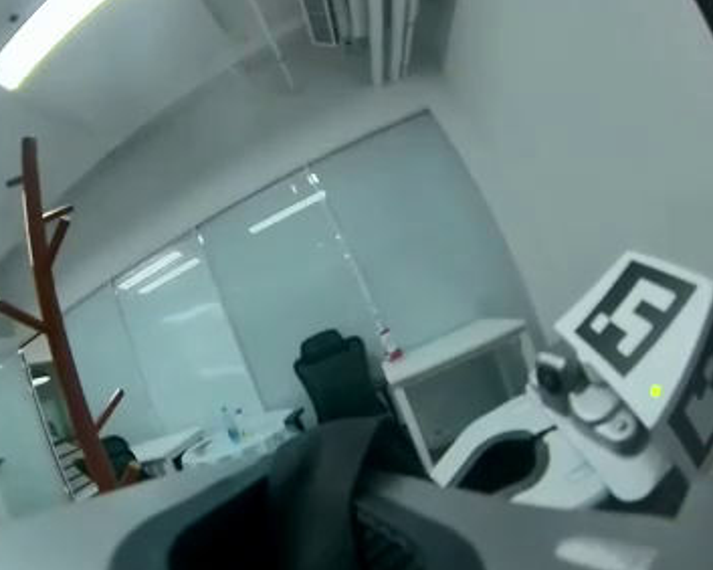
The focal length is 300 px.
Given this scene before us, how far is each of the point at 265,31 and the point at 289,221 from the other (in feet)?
4.972

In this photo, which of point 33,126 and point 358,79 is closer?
point 33,126

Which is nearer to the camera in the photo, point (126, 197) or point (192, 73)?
point (192, 73)

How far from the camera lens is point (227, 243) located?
2485mm

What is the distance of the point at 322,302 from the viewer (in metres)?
2.418

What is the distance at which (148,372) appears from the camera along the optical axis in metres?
2.365

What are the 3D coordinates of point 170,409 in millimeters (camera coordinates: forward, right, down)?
(2324, -1681, 1155)

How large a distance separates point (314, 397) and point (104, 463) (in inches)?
73.39

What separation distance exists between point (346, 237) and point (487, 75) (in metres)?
1.591

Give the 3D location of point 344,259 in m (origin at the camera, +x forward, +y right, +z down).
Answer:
(2.448, -0.092, -0.202)

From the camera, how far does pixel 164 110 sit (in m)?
2.602

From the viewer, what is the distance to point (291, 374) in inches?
92.84

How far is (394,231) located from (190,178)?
1924 millimetres

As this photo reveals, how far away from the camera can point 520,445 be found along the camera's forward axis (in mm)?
168

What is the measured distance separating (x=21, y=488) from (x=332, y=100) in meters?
5.575

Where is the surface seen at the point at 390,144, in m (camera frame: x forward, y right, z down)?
(2.540, 0.317, -1.178)

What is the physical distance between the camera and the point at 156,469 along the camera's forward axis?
1756 mm

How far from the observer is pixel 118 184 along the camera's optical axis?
255.9 cm

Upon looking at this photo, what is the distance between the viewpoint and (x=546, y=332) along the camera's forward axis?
2320 millimetres

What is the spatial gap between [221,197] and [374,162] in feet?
4.478
